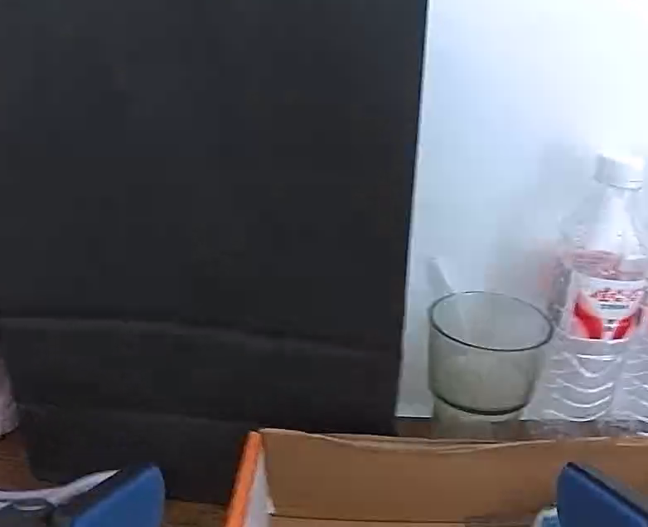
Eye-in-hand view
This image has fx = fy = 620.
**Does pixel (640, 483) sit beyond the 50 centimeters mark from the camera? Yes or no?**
No

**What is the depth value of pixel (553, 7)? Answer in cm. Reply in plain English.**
Seen from the camera, pixel (553, 7) lies at a depth of 36.0 centimeters.

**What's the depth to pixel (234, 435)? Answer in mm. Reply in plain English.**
Pixel (234, 435) is at a depth of 367 millimeters.

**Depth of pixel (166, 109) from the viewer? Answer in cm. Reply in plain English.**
The distance between the lens and pixel (166, 109) is 30.1 centimeters.

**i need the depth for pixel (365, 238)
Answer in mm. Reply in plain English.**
Pixel (365, 238) has a depth from the camera of 310 millimeters.

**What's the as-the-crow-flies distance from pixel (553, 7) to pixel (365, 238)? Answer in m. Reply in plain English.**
Between pixel (553, 7) and pixel (365, 238), the distance is 0.207 meters.

